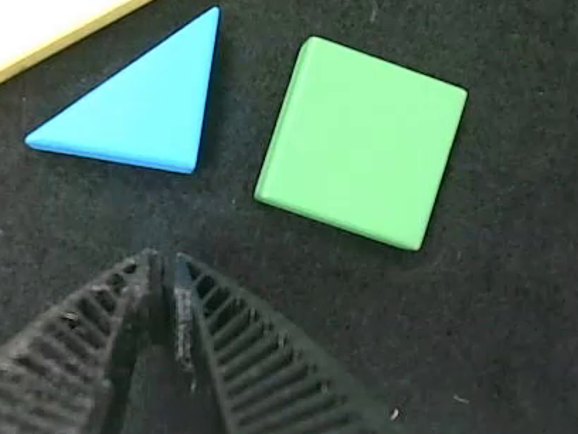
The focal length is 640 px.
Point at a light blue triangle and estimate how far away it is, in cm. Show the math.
Position in the image: (145, 108)
Edge pixels: (119, 71), (188, 171)
Size in pixels = sqrt((188 - 119)^2 + (171 - 71)^2) = 121 px
True size: about 2.5 cm
Depth = focal length * true size / size in pixels = 640 * 2.5 / 121 = 13.2 cm
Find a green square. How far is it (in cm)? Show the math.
Position in the image: (363, 142)
Edge pixels: (278, 116), (445, 171)
Size in pixels = sqrt((445 - 278)^2 + (171 - 116)^2) = 176 px
True size: about 3.6 cm
Depth = focal length * true size / size in pixels = 640 * 3.6 / 176 = 13.1 cm
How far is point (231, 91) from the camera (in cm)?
13.7
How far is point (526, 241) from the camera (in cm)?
14.0
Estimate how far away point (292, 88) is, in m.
0.132
